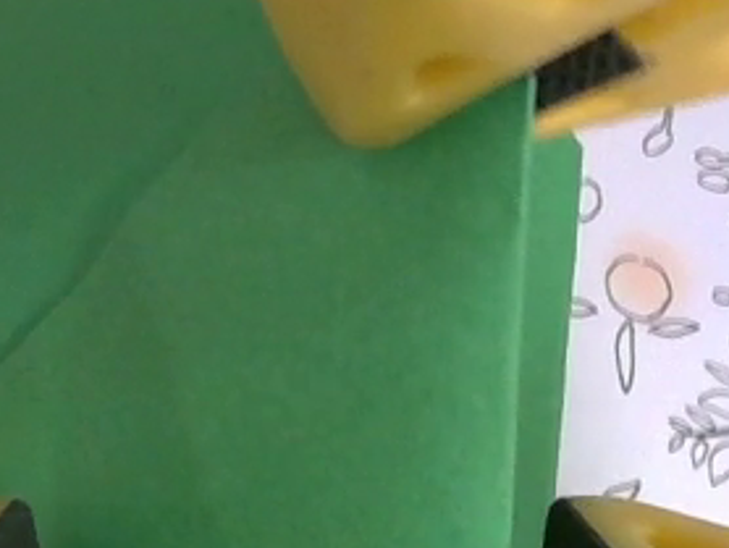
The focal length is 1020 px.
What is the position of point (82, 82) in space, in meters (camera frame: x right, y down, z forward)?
(-0.028, -0.019, 0.100)

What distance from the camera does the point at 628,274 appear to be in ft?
0.459

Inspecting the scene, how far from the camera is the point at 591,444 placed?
5.09 inches

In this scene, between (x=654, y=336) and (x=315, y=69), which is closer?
(x=315, y=69)

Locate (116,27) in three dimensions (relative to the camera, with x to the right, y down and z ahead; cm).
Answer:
(-2.5, -2.4, 9.8)

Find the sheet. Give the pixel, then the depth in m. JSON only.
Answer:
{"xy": [211, 326], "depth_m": 0.087}

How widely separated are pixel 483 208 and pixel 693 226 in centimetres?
7.8

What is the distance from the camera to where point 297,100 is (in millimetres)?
84

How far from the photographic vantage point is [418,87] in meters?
0.064

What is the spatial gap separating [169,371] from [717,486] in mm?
74

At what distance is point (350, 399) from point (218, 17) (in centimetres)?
3.7

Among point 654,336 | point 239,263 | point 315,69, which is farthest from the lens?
point 654,336

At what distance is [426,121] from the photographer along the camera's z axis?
73 millimetres

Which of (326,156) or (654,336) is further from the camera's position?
(654,336)

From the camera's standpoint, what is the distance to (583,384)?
0.132 m

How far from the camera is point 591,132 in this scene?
0.487 ft

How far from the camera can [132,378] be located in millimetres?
92
